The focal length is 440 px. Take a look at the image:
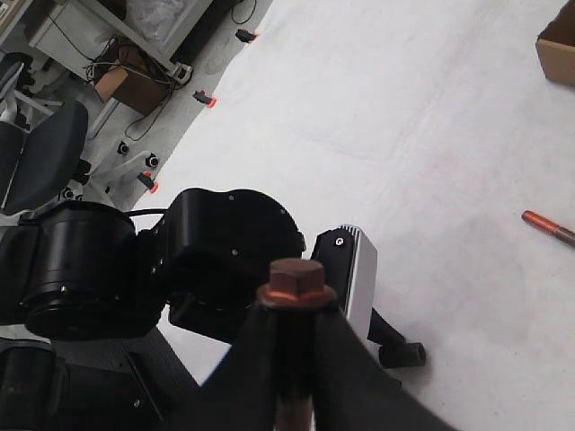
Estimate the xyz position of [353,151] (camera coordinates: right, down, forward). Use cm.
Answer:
(6.7, -5.1, 49.9)

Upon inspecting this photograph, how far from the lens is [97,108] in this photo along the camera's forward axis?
2.614m

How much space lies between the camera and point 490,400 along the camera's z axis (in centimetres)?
32.1

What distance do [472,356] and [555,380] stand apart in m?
0.057

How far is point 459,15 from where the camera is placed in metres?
0.490

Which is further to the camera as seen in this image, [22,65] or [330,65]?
[22,65]

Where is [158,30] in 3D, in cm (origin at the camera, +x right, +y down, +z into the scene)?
(-67.2, -82.1, 219.6)

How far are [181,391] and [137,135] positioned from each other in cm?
200.9

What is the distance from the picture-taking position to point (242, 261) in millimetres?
222

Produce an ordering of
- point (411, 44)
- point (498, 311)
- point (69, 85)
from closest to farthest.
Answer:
point (498, 311) → point (411, 44) → point (69, 85)

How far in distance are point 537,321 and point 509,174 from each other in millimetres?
125

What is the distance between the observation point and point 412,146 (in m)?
0.454

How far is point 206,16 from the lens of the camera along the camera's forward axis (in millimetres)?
2396

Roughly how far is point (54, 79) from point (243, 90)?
3022 mm

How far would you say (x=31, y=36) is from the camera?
7.311 feet

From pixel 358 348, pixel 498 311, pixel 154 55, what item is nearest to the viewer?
pixel 358 348

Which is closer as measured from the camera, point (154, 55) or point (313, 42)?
point (313, 42)

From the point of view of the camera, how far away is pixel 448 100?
45.2 centimetres

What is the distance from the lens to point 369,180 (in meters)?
0.468

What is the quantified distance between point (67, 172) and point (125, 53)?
2.675ft

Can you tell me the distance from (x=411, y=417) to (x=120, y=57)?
7.747 feet

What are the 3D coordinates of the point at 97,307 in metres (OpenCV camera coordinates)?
(-0.100, 0.057, 0.226)
